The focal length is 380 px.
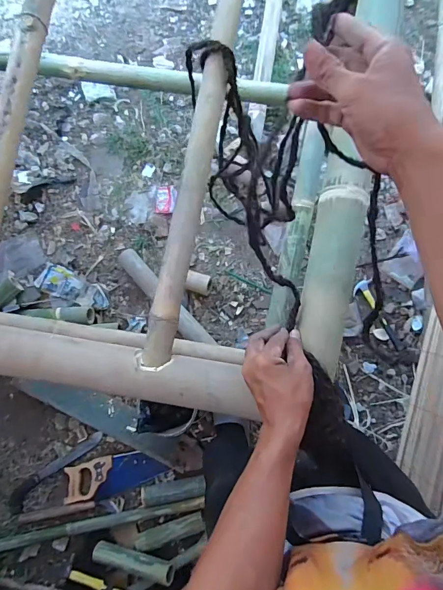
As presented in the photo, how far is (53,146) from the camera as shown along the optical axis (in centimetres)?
148.3

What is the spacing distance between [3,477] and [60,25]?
1703 millimetres

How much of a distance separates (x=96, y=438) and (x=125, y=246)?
698 millimetres

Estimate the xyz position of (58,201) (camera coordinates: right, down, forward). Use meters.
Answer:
(-0.625, -0.361, 1.471)

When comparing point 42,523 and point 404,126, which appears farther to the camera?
point 42,523

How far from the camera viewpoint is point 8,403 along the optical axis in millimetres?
1394

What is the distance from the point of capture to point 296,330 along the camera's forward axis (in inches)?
20.61

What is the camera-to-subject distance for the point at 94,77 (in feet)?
4.093

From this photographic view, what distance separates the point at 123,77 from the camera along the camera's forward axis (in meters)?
1.264

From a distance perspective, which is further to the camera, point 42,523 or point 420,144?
point 42,523

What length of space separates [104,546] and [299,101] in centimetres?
143.8

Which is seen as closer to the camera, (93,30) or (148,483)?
(148,483)

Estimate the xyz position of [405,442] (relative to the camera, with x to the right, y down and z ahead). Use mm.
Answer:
(584, 467, 1213)

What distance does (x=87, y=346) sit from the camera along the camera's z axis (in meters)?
0.546

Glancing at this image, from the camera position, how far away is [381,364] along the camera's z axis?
52.53 inches

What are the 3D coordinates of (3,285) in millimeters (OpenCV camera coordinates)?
(-795, -33, 1394)

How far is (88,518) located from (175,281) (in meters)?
1.176

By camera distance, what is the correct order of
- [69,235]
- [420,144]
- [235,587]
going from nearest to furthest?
[420,144], [235,587], [69,235]

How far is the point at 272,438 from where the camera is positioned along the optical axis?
41.9 cm

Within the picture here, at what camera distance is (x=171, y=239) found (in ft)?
1.821

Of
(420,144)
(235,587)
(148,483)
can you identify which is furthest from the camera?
(148,483)

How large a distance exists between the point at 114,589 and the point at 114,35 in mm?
1994

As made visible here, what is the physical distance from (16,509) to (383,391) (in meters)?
1.334
